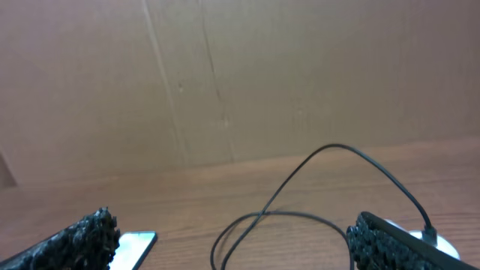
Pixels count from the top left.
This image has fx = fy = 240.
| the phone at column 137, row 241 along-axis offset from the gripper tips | 24 cm |
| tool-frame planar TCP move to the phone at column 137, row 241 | left by 18 cm, down by 28 cm |
